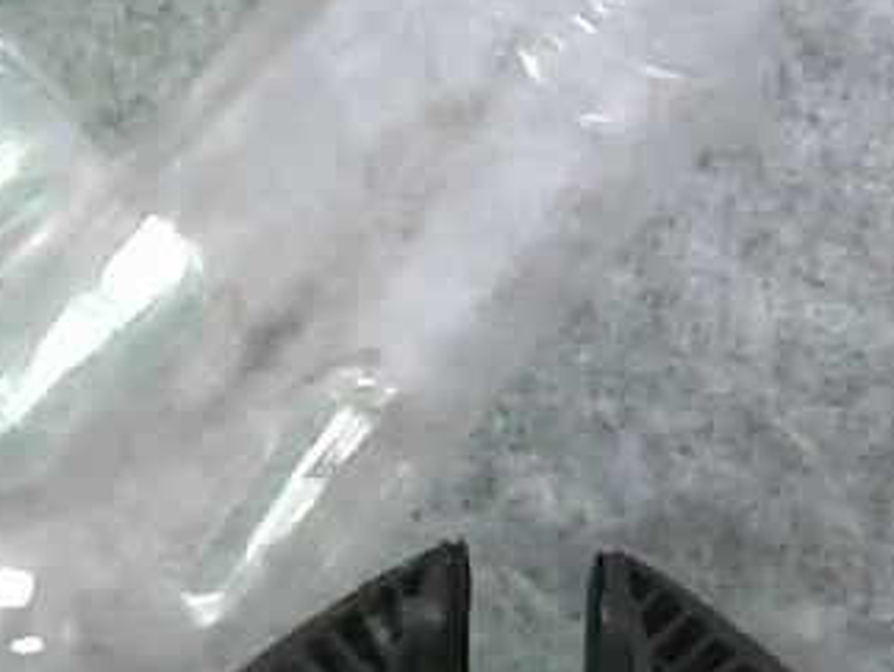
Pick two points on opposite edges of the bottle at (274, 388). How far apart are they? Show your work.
Real span ~ 4.9 cm
Edge pixels: (91, 220), (404, 507)
Span in the image = sqrt((404 - 91)**2 + (507 - 220)**2) = 425 px
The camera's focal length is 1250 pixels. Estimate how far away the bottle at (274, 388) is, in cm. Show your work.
Distance = focal length * real span / span in the image = 1250 * 4.9 / 425 = 14.4 cm
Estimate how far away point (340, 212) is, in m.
0.14
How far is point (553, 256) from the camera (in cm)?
14.5
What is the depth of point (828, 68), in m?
0.15
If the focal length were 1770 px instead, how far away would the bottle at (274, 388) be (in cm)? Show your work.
Distance = focal length * real span / span in the image = 1770 * 4.9 / 425 = 20.4 cm
